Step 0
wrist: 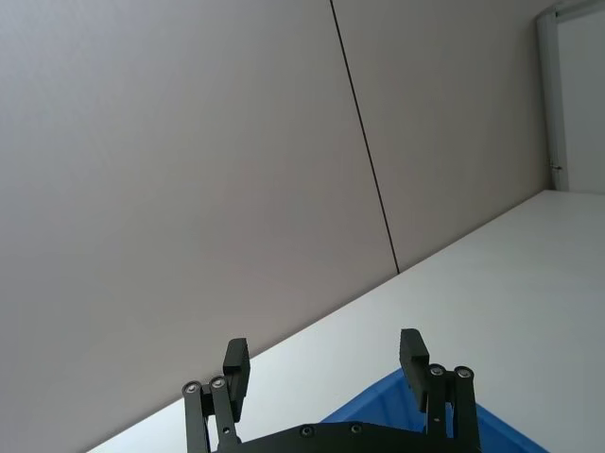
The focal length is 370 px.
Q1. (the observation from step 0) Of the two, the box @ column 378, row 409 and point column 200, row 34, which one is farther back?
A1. point column 200, row 34

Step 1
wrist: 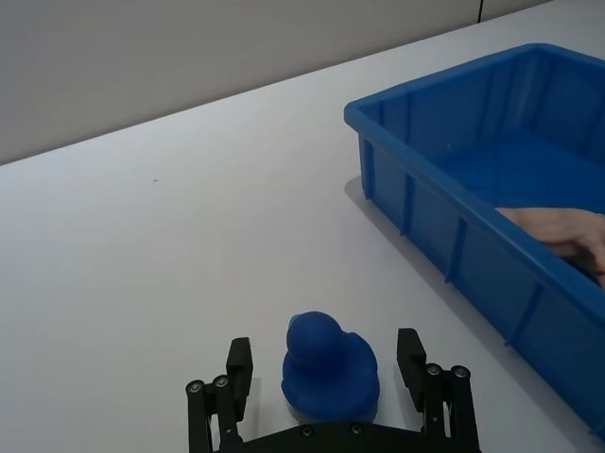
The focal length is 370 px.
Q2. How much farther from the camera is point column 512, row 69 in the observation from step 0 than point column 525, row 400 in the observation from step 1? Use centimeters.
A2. 55.4

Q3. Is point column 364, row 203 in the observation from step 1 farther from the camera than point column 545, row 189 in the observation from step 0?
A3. No.

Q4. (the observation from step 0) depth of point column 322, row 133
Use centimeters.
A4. 56.6

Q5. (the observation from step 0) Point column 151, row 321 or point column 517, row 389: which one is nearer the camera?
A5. point column 517, row 389

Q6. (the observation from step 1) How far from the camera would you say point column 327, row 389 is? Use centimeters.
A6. 15.4

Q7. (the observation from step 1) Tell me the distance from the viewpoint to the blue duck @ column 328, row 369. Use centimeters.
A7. 15.3

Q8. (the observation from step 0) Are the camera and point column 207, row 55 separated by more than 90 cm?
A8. No.

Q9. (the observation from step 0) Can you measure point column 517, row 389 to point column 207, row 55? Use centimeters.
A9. 52.8

